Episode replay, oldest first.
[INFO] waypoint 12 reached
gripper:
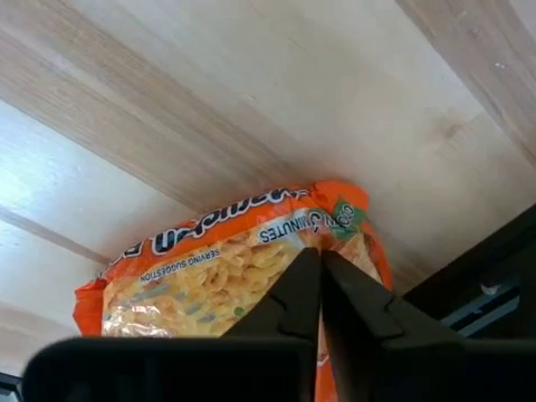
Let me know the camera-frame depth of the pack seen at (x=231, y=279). 10.7cm
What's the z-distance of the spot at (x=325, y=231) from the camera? 10.3cm
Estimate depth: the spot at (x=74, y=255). 13.8cm
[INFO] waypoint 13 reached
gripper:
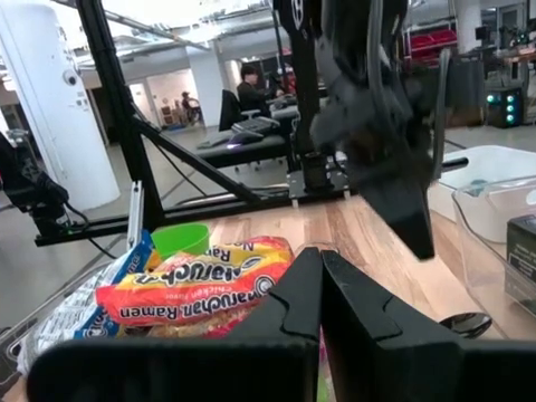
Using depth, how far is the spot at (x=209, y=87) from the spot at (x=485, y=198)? 502.7cm
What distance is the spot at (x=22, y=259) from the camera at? 334.8cm
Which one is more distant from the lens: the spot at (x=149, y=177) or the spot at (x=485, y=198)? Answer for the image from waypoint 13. the spot at (x=149, y=177)
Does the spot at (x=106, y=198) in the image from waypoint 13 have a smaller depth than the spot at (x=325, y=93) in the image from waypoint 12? no
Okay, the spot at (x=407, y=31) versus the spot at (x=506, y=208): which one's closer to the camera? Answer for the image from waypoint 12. the spot at (x=407, y=31)
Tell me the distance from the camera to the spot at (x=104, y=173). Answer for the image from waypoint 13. 388.3cm
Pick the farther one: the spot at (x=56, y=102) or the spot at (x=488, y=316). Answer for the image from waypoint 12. the spot at (x=488, y=316)
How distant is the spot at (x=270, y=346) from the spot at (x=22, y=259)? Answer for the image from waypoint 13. 400.5cm
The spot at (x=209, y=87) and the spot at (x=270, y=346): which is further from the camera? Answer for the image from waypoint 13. the spot at (x=209, y=87)
